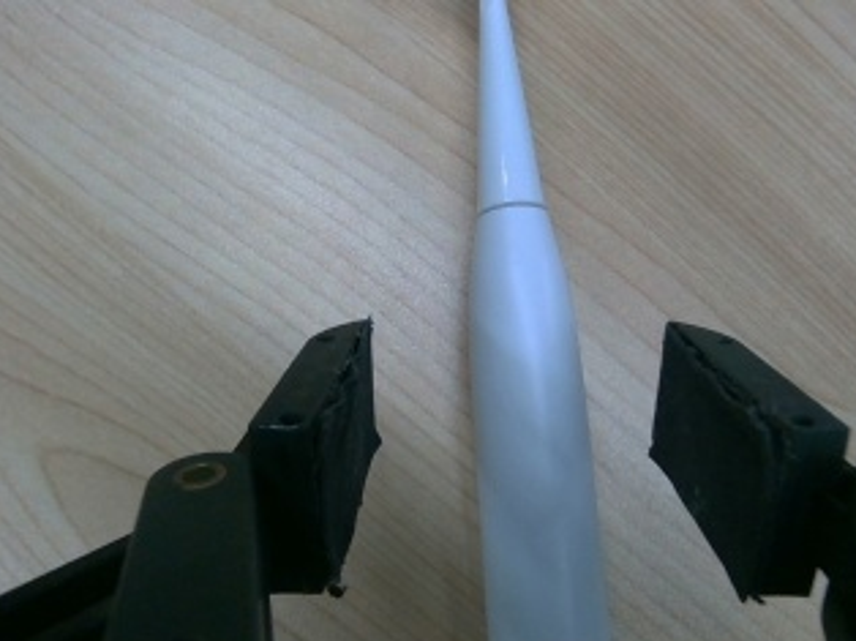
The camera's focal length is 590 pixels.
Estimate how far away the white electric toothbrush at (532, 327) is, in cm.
12.3
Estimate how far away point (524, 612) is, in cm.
11.5
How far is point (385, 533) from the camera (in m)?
0.13
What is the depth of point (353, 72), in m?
0.15
